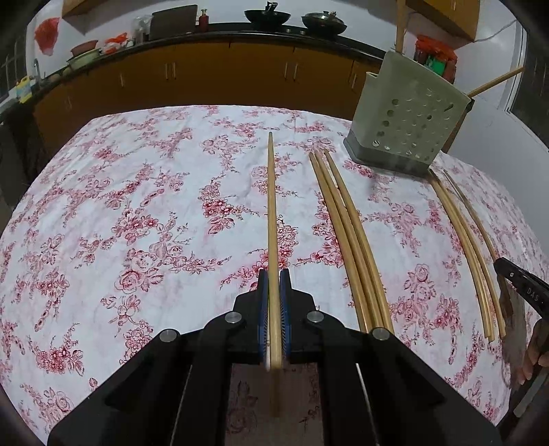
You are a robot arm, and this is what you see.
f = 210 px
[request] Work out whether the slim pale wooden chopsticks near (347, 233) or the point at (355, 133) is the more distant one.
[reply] The point at (355, 133)
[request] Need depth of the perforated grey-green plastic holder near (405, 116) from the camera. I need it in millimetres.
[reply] ~180 millimetres
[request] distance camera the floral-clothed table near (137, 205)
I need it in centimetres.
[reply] ~15.5 centimetres
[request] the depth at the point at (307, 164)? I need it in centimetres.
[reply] ~21.9 centimetres
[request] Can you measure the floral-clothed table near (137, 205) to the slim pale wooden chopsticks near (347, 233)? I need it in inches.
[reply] ~7.0 inches
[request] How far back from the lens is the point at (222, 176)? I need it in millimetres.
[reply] ~190 millimetres
